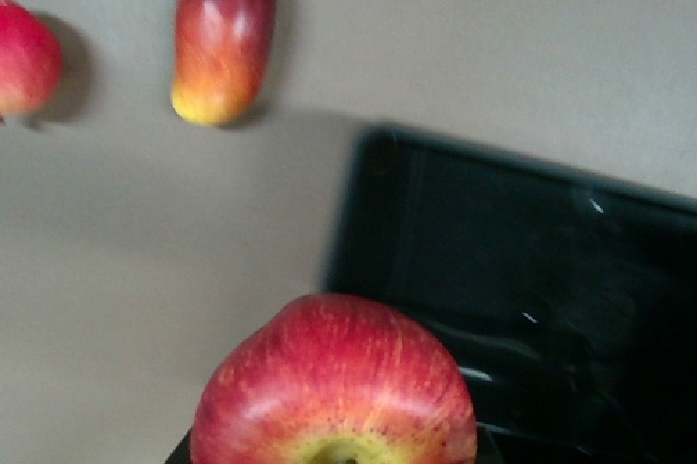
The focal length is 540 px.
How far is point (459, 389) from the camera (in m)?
0.131
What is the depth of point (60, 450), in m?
0.509
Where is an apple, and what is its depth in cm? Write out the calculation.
Position in the image: (334, 434)
Edges: (190, 439), (475, 439)
Apparent size = 475 - 190 = 285 px
Physical size ~ 6.8 cm
Depth = focal length * physical size / apparent size = 540 * 6.8 / 285 = 12.9 cm
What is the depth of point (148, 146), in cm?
42.8
